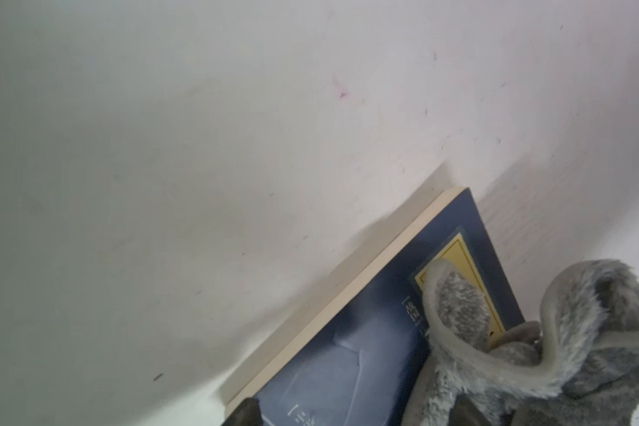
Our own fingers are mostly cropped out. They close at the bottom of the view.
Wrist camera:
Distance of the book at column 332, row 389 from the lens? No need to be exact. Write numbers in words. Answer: Five inches.
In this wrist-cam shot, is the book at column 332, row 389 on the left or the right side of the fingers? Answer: Left.
